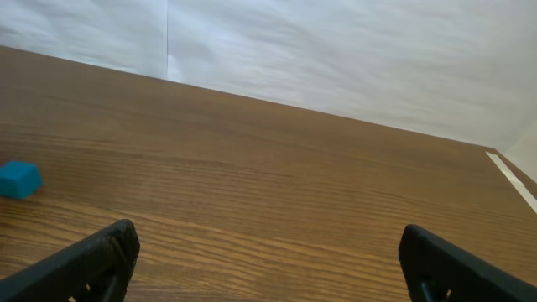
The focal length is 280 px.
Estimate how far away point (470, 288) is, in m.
0.065
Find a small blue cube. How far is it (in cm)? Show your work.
Pixel: (21, 183)
Endpoints: (20, 162), (20, 198)
Size in pixels = 198 - 162 = 36 px
True size ~ 3.9 cm
Depth = focal length * true size / size in pixels = 280 * 3.9 / 36 = 30.3 cm
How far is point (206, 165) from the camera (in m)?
0.394
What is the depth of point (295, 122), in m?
0.564
